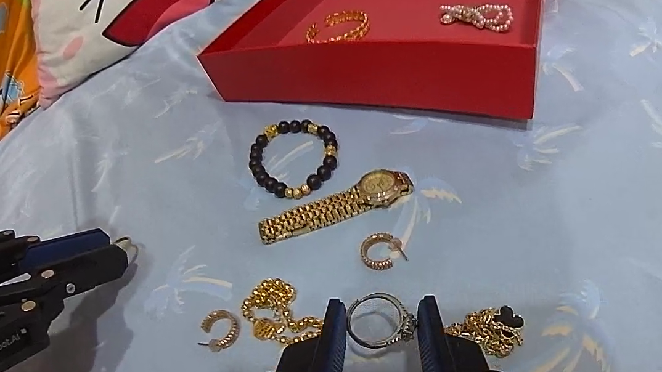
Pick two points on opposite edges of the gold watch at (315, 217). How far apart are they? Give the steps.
Physical size ~ 8.0 cm
Edge pixels: (262, 241), (407, 176)
Apparent size = sqrt((407 - 262)**2 + (241 - 176)**2) = 159 px
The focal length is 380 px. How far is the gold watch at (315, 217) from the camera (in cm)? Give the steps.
Depth = focal length * physical size / apparent size = 380 * 8.0 / 159 = 19.1 cm
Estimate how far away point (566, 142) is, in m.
0.199
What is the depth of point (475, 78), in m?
0.189
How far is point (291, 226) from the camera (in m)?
0.183
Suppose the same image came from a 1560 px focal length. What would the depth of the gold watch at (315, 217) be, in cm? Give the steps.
Depth = focal length * physical size / apparent size = 1560 * 8.0 / 159 = 78.5 cm
